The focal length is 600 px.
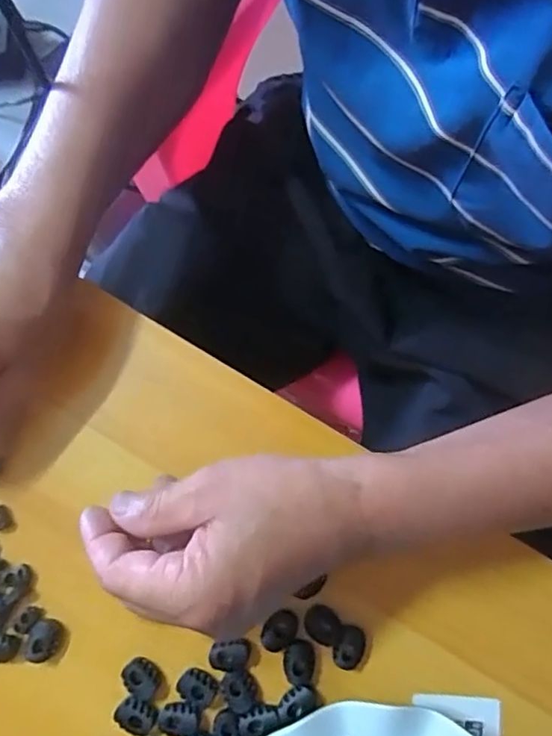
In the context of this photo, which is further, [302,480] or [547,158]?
[302,480]

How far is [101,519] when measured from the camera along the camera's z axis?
0.300m

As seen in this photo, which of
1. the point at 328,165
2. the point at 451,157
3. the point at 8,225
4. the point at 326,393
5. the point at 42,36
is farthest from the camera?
the point at 42,36

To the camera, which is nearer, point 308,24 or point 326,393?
point 308,24

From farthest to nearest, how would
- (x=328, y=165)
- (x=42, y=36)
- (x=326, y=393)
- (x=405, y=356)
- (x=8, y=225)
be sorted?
1. (x=42, y=36)
2. (x=326, y=393)
3. (x=405, y=356)
4. (x=328, y=165)
5. (x=8, y=225)

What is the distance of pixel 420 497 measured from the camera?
264 mm

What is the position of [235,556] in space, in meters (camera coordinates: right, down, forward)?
(-0.016, 0.078, 0.253)

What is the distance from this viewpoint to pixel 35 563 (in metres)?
0.363

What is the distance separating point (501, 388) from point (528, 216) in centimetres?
14.5

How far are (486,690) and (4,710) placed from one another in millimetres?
269

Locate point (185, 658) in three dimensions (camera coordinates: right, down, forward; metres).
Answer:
(-0.049, 0.163, 0.344)

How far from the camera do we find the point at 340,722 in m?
0.318

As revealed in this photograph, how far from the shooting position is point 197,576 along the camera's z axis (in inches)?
10.08

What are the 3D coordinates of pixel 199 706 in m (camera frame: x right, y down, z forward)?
(-0.041, 0.186, 0.337)

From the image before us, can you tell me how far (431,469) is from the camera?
10.54 inches

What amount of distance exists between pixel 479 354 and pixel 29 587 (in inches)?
12.56

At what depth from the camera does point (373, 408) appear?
1.652 feet

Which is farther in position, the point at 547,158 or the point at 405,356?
the point at 405,356

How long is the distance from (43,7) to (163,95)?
1.855 feet

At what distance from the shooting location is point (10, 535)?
367 mm

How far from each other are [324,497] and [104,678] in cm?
18.5

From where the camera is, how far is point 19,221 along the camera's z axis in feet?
1.111

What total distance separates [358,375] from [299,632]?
0.253 meters
